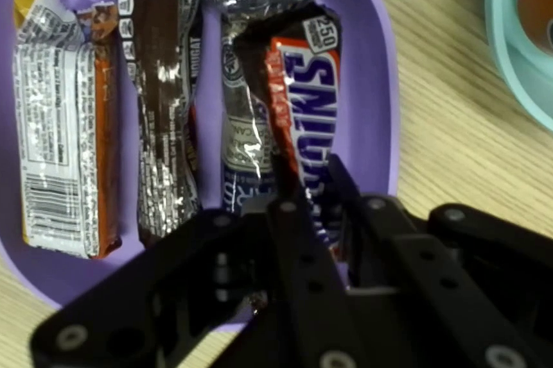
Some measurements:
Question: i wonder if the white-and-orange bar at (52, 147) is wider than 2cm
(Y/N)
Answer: Y

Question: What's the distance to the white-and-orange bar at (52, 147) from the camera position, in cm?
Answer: It's roughly 20.2cm from the lens.

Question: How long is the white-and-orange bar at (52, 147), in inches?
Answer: About 4.5in, I think.

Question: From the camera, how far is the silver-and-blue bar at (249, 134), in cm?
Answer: The silver-and-blue bar at (249, 134) sits about 19.4cm away.

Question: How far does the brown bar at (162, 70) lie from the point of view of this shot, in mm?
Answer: Estimated at 183mm.

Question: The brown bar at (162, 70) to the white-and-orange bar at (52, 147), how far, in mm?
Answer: Just about 61mm.

